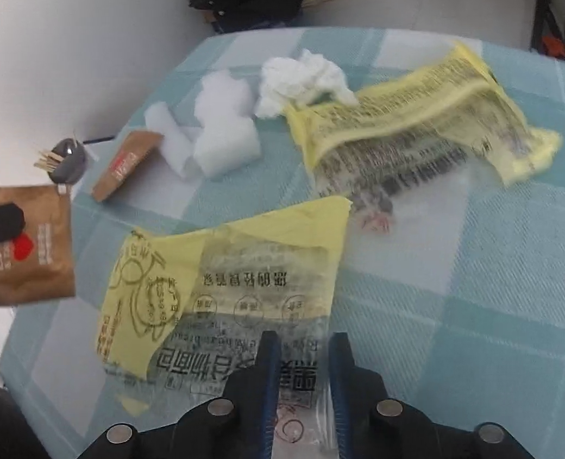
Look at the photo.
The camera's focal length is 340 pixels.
The estimated distance from the brown sachet at x=23, y=252 to the yellow wrapper at x=220, y=290 is 0.111 meters.
The yellow wrapper at x=220, y=290 is at a depth of 0.142 meters.
From where the picture was taken, the brown sachet at x=23, y=252 is about 0.137 meters away.
